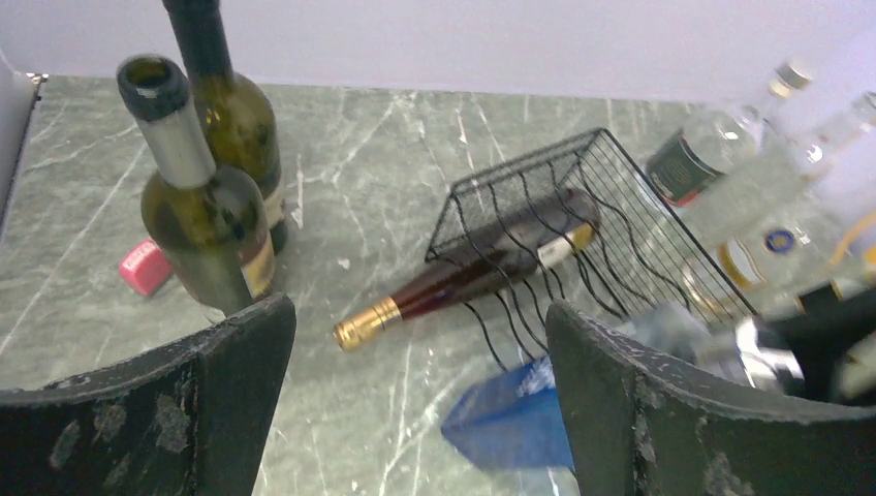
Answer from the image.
1. To grab the dark bottle seen at [236, 113], do I steer left or right?
left
2. Can you tell me the distance from the gripper's fingers to the brown wine bottle seen at [549, 229]? Answer in mm.
360
3. Along the approach axis only, how far from the fingertips to the dark bottle seen at [236, 113]? Answer in mm.
185
